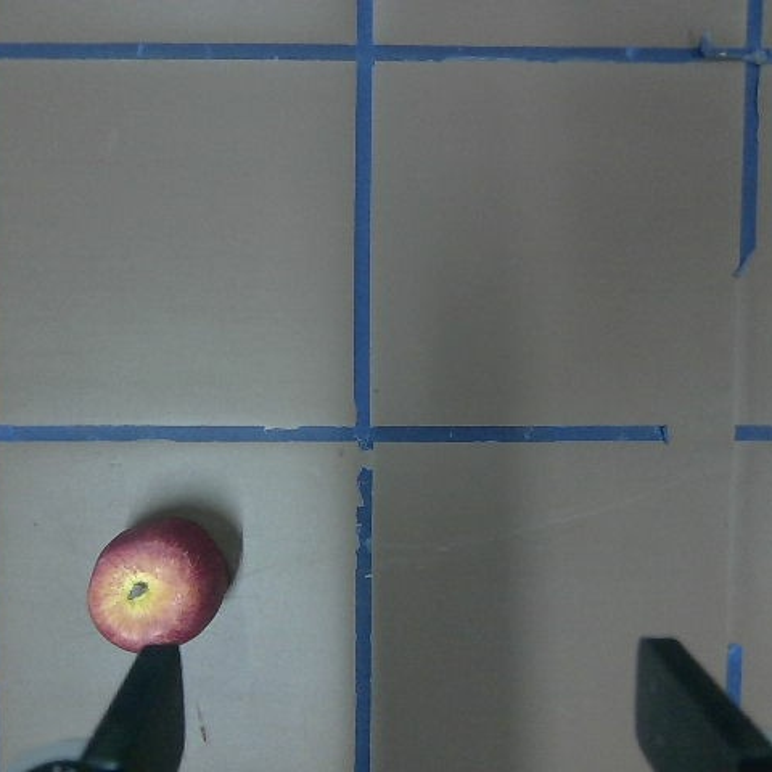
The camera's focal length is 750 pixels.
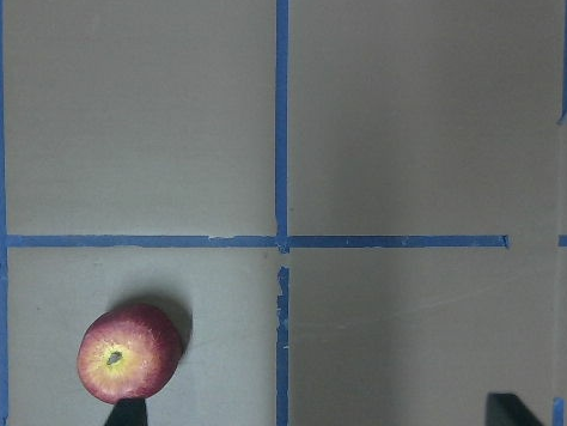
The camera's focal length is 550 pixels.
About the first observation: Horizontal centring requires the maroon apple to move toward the right.
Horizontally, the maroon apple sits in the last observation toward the left.
